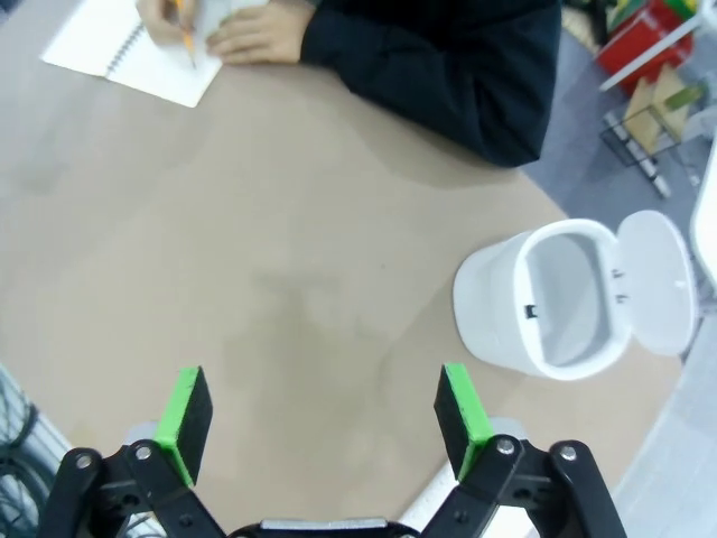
How much distance separates the camera from the spot at pixel 105,425? -> around 36.4 centimeters
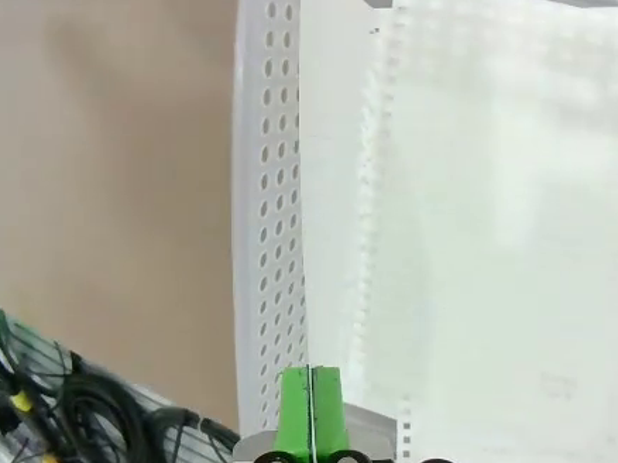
How much distance separates the camera from the white perforated basket @ 257,213? -> around 21.9 centimeters
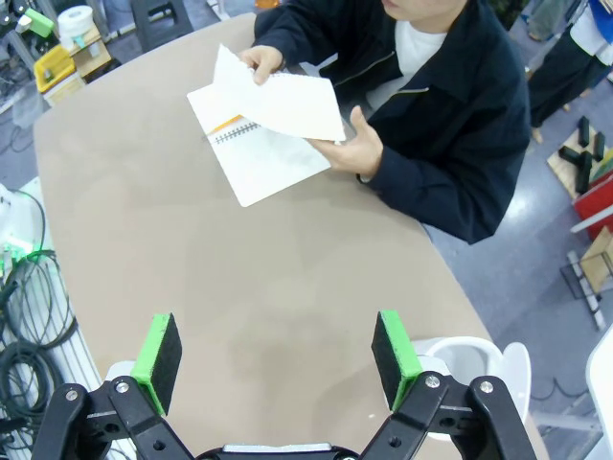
How much distance separates the camera from the white round bin @ 469,359? -> around 45.3 centimeters
